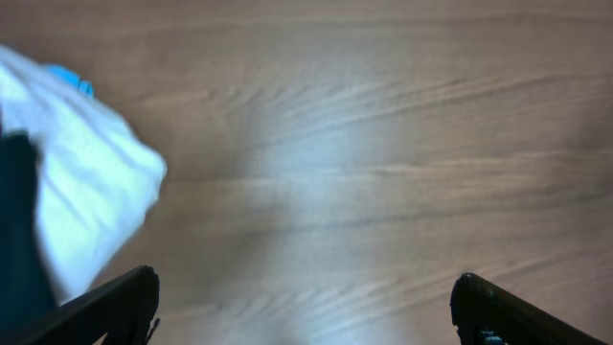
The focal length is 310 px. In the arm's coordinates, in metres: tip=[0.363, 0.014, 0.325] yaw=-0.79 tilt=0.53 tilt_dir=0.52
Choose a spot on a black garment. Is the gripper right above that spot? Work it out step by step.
Black garment: pixel (26, 293)
Going straight down, the gripper lands at: (269, 210)
Gap right in the picture ≈ -0.225 m
Gap up in the picture ≈ -0.070 m
Picture right, in the arm's axes = (cos(yaw), sin(yaw)) = (cos(-0.79), sin(-0.79)) = (0.704, -0.710)
Picture up, in the arm's axes = (-sin(yaw), cos(yaw)) = (0.710, 0.704)
Move = gap right × picture right + gap up × picture up = -0.225 × (0.704, -0.710) + (-0.070) × (0.710, 0.704) = (-0.208, 0.110) m
Target = tip + move = (0.363, 0.014) + (-0.208, 0.110) = (0.155, 0.124) m
Length of the move = √((-0.208)² + 0.110²) = 0.235 m
Lined up (within 0.02 m)? 0.235 ≥ 0.02, so no
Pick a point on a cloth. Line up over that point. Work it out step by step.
Cloth: pixel (101, 171)
Going straight down, the gripper lands at: (269, 210)
Gap right in the picture ≈ -0.175 m
Gap up in the picture ≈ 0.045 m
Picture right, in the arm's axes = (cos(yaw), sin(yaw)) = (cos(-0.79), sin(-0.79)) = (0.704, -0.710)
Picture up, in the arm's axes = (-sin(yaw), cos(yaw)) = (0.710, 0.704)
Move = gap right × picture right + gap up × picture up = -0.175 × (0.704, -0.710) + 0.045 × (0.710, 0.704) = (-0.091, 0.156) m
Target = tip + move = (0.363, 0.014) + (-0.091, 0.156) = (0.272, 0.170) m
Length of the move = √((-0.091)² + 0.156²) = 0.181 m
Lined up before the move (within 0.02 m)? 0.181 ≥ 0.02, so no
